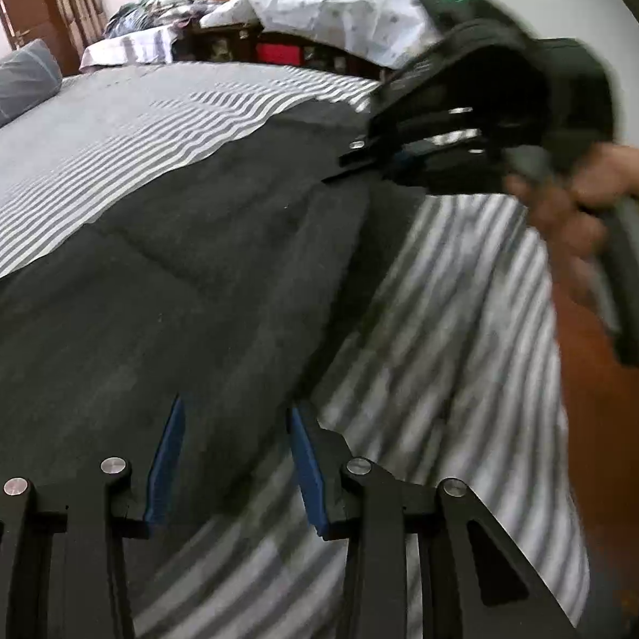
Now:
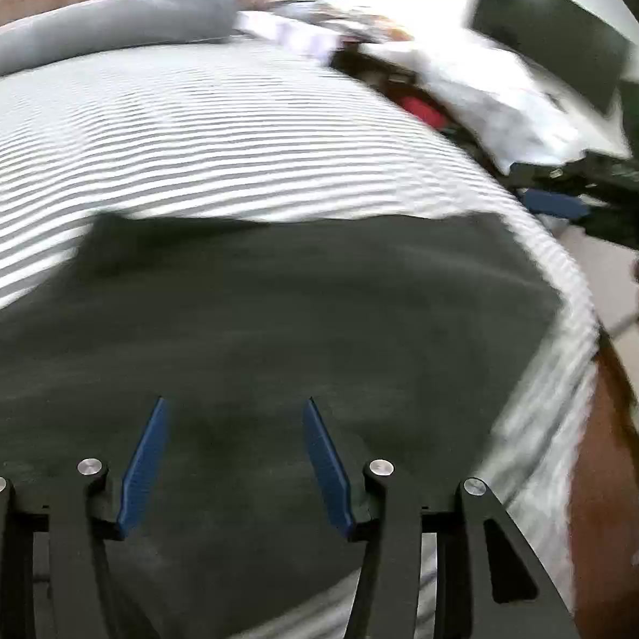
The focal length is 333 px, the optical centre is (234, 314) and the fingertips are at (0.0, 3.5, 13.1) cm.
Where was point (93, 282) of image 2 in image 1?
out of view
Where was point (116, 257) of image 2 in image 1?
out of view
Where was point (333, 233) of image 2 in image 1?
[81, 238]
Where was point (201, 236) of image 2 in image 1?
out of view
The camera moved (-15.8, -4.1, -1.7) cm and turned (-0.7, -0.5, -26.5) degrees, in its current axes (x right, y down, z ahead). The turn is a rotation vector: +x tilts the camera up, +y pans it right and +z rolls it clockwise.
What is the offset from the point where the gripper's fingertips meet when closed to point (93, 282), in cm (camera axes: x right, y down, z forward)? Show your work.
Match in image 1: out of view, so can't triangulate
Estimated depth ≈ 18.9 cm
Right of the camera ≈ -8.6 cm
Down from the camera ≈ -1.9 cm
Offset = (right, down, depth) - fingertips = (-8.6, -1.9, 18.9) - (0.0, 3.5, 13.1) = (-8.6, -5.4, 5.8) cm
If I closed now, would that point be between the fingertips? no
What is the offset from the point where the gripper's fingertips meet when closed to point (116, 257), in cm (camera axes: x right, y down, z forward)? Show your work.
Match in image 1: out of view, so can't triangulate
Estimated depth ≈ 19.3 cm
Right of the camera ≈ -7.2 cm
Down from the camera ≈ -3.5 cm
Offset = (right, down, depth) - fingertips = (-7.2, -3.5, 19.3) - (0.0, 3.5, 13.1) = (-7.2, -7.0, 6.2) cm
If I closed now, would that point be between the fingertips? no
